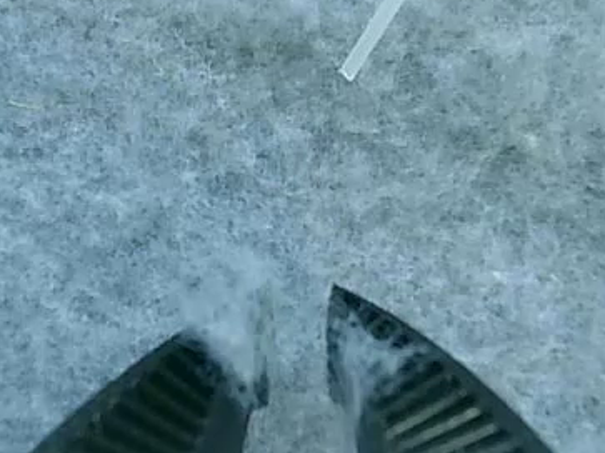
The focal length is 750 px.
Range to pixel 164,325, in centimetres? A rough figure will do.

13 centimetres

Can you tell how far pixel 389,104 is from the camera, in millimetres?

132 millimetres

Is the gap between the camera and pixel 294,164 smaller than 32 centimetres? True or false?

True

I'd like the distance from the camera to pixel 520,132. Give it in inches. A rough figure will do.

5 inches

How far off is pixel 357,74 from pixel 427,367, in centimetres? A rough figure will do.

5 centimetres

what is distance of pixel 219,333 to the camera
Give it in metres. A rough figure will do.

0.12 metres

